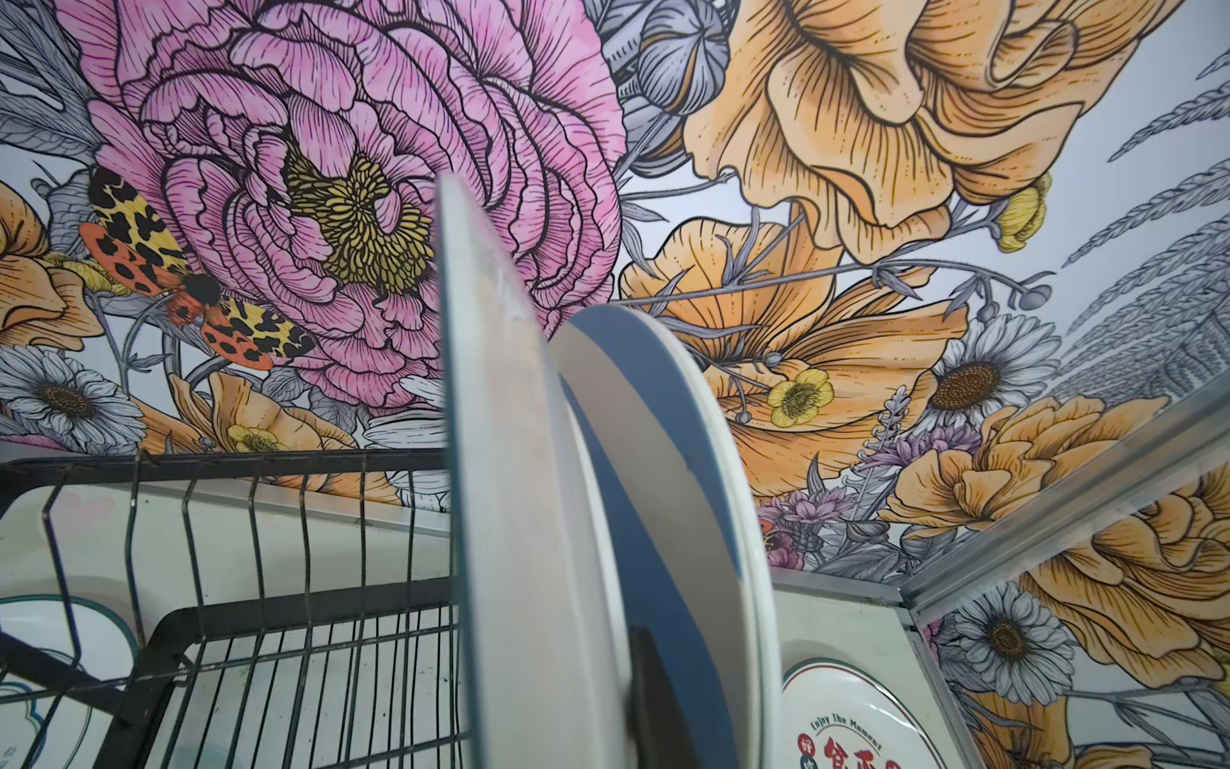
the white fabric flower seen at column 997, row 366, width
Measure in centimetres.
10.0 cm
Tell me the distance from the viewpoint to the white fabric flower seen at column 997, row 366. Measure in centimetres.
37.0 cm
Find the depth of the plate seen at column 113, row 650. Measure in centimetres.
33.3 cm
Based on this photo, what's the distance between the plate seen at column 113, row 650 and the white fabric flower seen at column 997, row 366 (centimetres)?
75.0 cm
